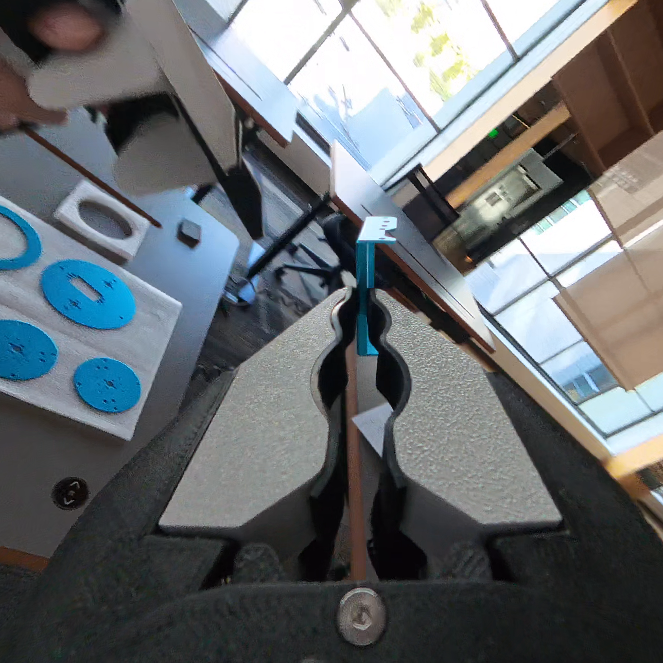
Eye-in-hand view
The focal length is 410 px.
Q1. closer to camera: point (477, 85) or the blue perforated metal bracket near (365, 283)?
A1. blue perforated metal bracket near (365, 283)

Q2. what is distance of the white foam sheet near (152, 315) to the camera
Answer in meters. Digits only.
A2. 0.691

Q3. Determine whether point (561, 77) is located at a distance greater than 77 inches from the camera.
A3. Yes.

